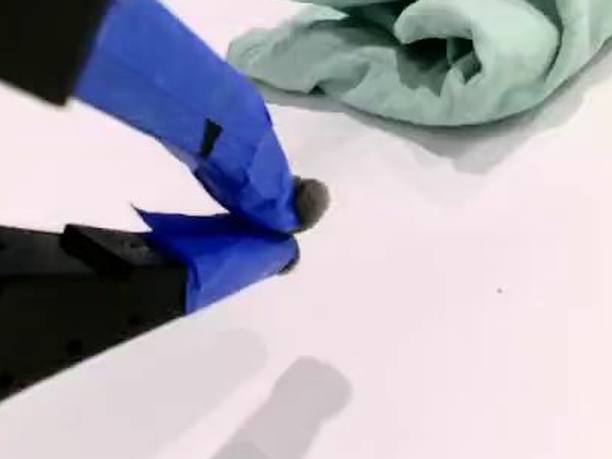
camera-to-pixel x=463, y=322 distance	14.3 centimetres
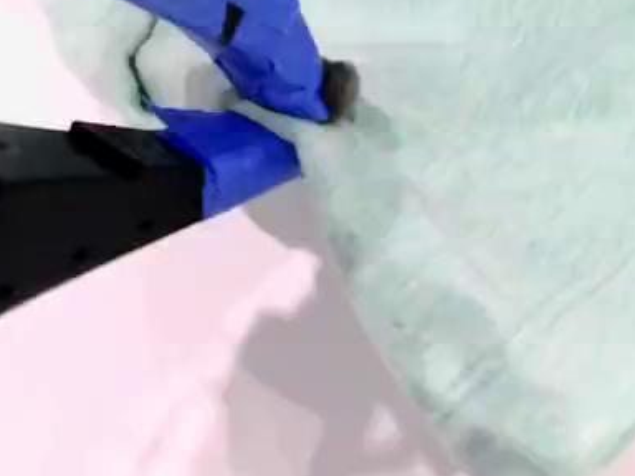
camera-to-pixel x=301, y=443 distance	15.8 centimetres
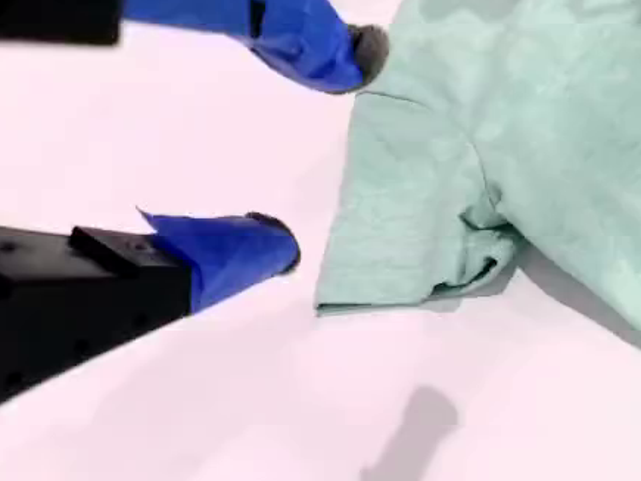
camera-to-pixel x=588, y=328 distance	15.4 centimetres
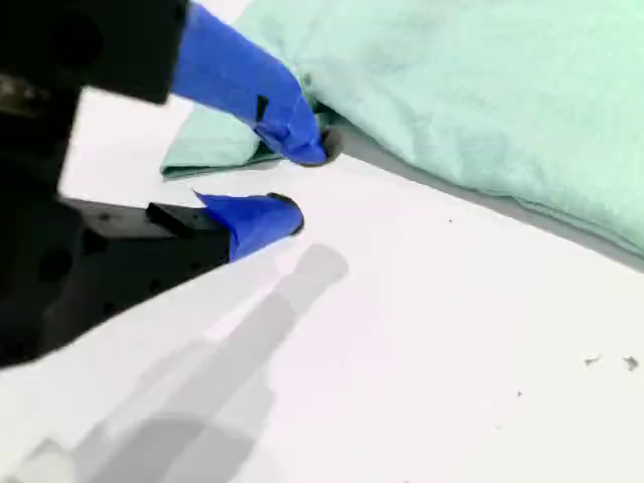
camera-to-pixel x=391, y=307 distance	13.3 centimetres
